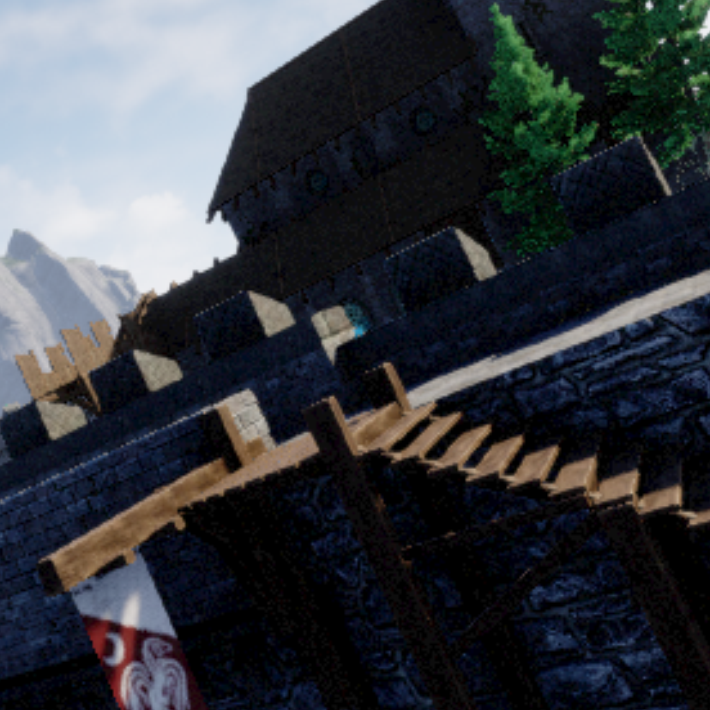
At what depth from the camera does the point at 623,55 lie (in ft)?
95.3

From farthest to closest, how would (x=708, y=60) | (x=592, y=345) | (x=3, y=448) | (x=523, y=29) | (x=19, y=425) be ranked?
(x=3, y=448) → (x=523, y=29) → (x=708, y=60) → (x=19, y=425) → (x=592, y=345)

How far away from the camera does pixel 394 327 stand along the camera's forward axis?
1373 centimetres

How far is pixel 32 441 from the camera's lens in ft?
58.3

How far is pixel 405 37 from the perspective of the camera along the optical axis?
3804 centimetres

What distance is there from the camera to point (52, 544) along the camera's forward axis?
40.1ft

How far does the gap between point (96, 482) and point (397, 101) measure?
29409 mm

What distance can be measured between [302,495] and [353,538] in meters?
0.86

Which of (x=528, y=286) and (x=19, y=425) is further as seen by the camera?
(x=19, y=425)

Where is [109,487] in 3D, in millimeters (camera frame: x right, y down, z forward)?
(-3521, 1843, 11579)

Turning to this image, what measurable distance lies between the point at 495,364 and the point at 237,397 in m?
3.47

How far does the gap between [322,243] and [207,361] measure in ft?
28.3

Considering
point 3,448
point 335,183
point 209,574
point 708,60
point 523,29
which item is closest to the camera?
point 209,574

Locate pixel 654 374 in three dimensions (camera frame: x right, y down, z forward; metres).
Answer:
(3.10, 0.16, 9.00)

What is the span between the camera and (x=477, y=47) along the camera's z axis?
117ft

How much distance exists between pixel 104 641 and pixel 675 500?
218 inches

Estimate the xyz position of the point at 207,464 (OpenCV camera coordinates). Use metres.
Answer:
(-1.88, 1.32, 10.24)

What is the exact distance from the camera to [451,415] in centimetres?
967

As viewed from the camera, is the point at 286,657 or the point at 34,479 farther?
the point at 34,479

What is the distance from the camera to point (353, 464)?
8474 mm

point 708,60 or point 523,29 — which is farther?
point 523,29

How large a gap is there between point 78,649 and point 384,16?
1361 inches

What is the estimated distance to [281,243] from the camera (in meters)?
39.1
